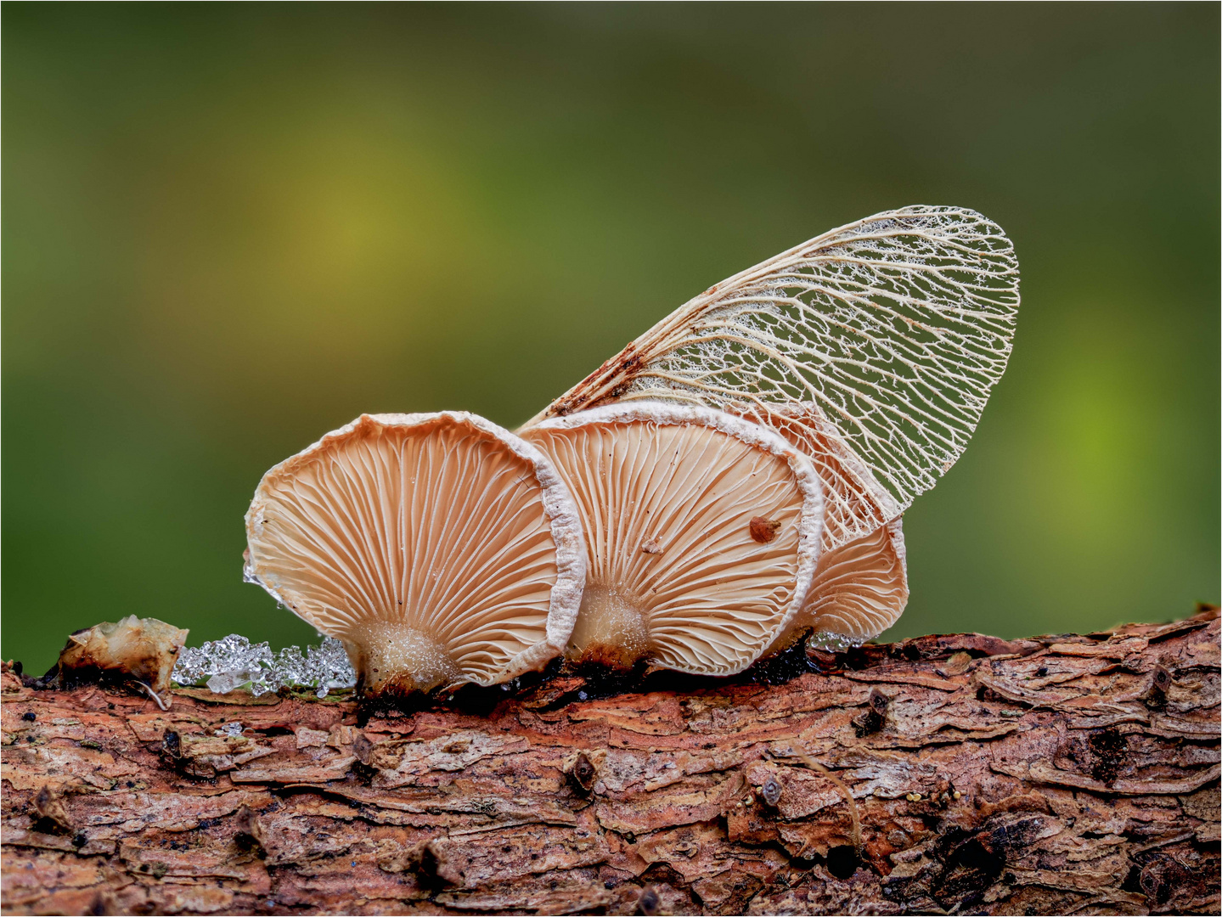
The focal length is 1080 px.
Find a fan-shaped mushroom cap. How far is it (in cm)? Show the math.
Pixel: (422, 548)
Edges: (253, 502), (581, 593)
Apparent span = sqrt((581 - 253)^2 + (593 - 502)^2) = 340 px
Real span: about 1.6 cm
Depth = focal length * real span / apparent span = 1080 * 1.6 / 340 = 5.1 cm
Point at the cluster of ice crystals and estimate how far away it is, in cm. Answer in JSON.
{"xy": [264, 666], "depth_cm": 5.2}
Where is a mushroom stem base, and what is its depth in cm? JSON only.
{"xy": [609, 630], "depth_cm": 5.3}
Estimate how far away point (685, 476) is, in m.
0.050
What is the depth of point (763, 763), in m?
0.049
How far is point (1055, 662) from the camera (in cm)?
5.3
